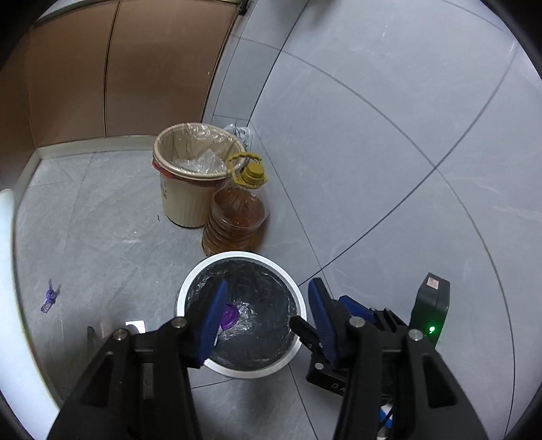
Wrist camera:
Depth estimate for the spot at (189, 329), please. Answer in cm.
7.4

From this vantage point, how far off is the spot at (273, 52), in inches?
19.1

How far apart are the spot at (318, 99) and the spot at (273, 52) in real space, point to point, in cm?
30.7

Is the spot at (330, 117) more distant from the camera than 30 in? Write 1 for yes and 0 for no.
0

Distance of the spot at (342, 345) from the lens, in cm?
6.8

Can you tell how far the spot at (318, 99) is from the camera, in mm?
386

